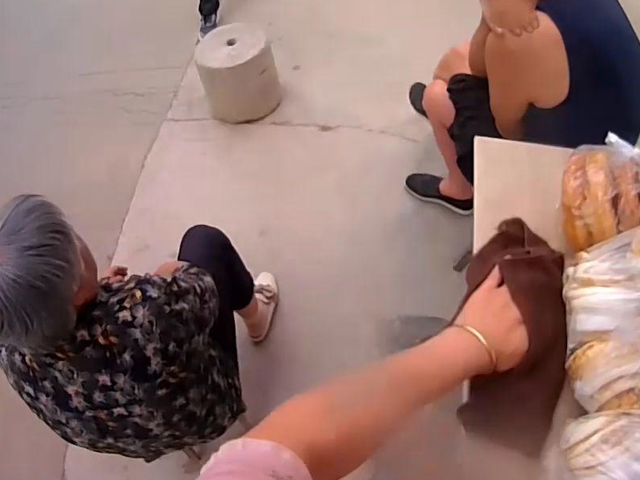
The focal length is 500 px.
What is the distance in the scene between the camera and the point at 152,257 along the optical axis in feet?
5.82

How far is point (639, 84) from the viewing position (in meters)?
0.86

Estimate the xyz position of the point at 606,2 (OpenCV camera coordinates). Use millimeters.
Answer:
(587, -501, 818)

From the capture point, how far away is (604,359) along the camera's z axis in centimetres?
37.0

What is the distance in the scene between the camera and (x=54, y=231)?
1.981 feet

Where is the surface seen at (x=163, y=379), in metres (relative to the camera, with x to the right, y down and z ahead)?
(-0.266, 0.232, 0.776)

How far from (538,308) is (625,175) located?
0.597ft

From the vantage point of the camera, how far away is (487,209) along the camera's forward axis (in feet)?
1.89

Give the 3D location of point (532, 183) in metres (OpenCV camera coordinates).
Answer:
(0.271, -0.073, 0.590)

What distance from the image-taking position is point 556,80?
2.666ft

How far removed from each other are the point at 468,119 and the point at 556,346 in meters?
0.85

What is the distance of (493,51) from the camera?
852 millimetres

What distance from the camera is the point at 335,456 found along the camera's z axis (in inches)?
13.30

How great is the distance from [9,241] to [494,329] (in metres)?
0.59

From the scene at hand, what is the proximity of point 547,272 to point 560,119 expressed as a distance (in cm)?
51.8

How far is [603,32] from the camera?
2.594ft
